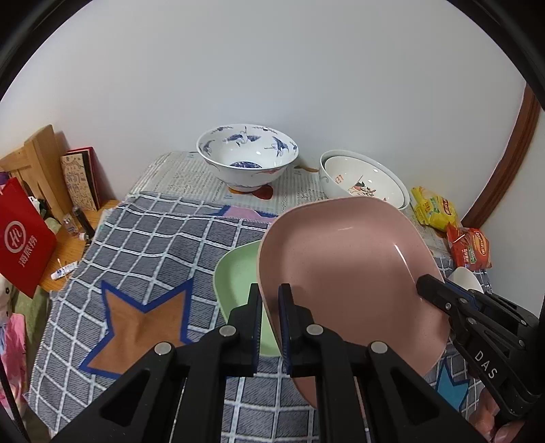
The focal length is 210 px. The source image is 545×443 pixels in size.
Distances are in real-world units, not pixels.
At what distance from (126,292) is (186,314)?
0.261 ft

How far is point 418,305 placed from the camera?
5.14 inches

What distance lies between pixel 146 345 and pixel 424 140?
0.664m

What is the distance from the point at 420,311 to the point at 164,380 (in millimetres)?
173

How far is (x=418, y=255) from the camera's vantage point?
0.466ft

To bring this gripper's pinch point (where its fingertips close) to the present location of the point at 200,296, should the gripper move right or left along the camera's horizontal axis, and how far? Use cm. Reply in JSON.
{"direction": "left", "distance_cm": 8.3}

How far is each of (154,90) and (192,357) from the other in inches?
20.62

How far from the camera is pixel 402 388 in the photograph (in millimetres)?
48

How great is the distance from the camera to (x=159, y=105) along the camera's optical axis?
1.205 feet

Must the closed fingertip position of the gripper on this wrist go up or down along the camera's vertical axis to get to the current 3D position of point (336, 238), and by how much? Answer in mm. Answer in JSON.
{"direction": "up", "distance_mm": 34}

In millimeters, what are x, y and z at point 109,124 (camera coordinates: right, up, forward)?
(-437, 309, 384)

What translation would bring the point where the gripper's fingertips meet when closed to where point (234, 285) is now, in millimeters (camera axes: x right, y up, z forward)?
(-41, -23, 116)

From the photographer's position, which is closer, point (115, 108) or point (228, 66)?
point (228, 66)

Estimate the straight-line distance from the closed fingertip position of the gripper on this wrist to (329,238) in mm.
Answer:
65

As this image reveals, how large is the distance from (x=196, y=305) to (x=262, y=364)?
0.104m

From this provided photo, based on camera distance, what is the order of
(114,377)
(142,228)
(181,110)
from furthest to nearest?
(181,110), (142,228), (114,377)

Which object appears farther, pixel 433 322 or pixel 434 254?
pixel 434 254

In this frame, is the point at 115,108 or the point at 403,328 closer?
the point at 403,328

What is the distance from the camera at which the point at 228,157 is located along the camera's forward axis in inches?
15.95

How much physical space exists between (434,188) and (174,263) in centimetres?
66.9

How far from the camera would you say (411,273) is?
0.145 metres

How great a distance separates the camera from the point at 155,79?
31.9 centimetres

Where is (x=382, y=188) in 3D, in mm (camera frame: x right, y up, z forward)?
(253, 109, 413)

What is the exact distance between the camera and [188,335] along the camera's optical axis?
0.671 ft

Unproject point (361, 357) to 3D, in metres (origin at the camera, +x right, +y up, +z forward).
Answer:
(0.035, -0.045, 0.063)

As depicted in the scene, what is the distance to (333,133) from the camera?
410mm

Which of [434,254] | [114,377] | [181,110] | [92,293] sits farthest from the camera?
[181,110]
